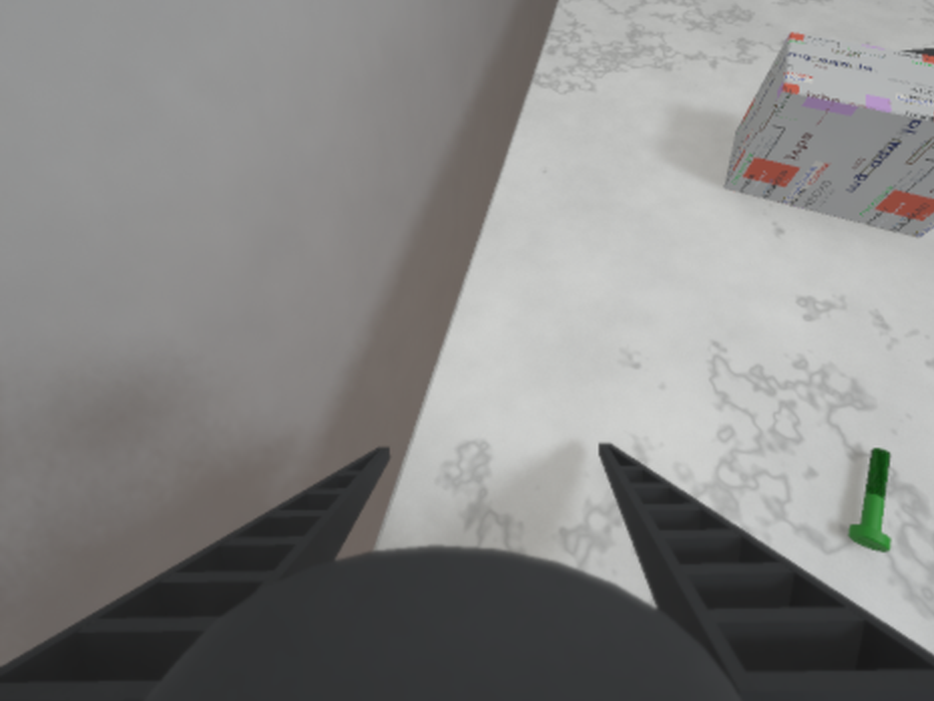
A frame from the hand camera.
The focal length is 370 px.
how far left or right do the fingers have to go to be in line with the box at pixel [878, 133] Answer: Right by 189 mm
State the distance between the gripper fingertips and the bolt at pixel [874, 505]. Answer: 147 mm
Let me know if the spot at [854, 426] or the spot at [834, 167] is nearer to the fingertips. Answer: The spot at [854, 426]
